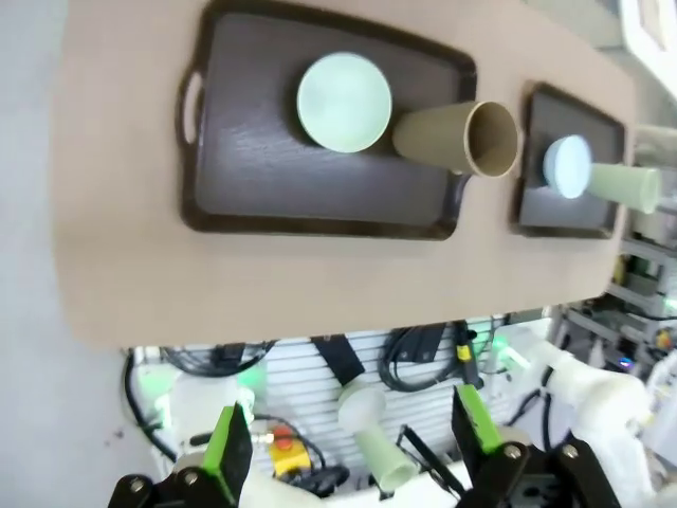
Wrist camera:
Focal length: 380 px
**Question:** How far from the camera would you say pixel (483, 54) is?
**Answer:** 21.6in

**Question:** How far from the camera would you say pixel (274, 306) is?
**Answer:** 21.1in

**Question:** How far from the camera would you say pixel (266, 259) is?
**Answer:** 19.9in

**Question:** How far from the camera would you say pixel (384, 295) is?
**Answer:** 24.4in

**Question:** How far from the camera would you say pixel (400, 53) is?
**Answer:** 19.2in

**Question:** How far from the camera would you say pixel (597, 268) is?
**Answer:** 33.3in

